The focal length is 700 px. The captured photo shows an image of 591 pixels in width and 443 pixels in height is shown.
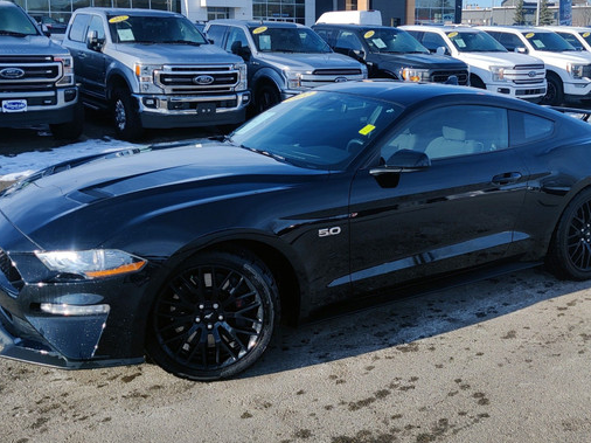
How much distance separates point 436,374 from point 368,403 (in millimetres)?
505

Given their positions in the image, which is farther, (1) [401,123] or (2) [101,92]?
(2) [101,92]

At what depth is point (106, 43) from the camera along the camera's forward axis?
11.9m

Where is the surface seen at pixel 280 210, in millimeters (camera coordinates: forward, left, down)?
(3752, 78, -57)

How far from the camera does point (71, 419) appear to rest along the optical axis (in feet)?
11.1

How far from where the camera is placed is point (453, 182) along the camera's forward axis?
174 inches

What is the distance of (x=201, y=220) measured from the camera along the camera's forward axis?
138 inches

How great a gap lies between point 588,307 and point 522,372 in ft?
4.01

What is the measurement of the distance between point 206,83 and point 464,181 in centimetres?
748

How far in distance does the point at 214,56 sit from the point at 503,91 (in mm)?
7440

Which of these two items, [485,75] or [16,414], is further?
[485,75]

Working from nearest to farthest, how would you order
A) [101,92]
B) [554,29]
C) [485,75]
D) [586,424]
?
[586,424] < [101,92] < [485,75] < [554,29]

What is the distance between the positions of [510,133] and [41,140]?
352 inches

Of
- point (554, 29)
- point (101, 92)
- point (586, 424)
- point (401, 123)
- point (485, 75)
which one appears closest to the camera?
point (586, 424)

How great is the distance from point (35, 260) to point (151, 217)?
57 cm

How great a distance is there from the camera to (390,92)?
471cm

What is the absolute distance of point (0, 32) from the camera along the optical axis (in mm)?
10813

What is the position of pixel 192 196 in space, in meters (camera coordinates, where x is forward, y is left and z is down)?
(3.64, 0.54, -0.13)

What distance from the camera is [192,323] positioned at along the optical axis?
359 centimetres

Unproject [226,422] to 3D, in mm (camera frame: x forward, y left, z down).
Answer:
(3342, 330, 955)

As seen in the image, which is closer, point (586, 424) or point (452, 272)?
point (586, 424)

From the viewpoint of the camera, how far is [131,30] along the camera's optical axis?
475 inches

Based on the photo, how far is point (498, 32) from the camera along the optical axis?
19338 millimetres
